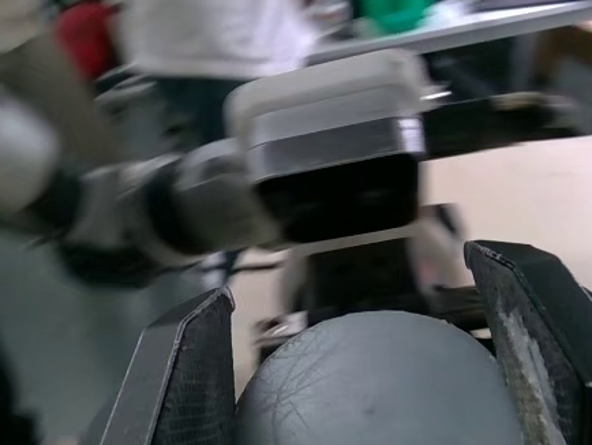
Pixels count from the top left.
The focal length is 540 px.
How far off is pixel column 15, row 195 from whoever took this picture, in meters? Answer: 0.302 meters
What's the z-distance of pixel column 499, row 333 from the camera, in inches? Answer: 3.5 inches
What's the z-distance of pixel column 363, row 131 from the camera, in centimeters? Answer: 13.3 centimeters
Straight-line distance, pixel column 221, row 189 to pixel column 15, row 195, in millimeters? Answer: 117 millimeters
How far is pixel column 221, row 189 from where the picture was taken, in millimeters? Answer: 295 millimeters
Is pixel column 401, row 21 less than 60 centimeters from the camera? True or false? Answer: False
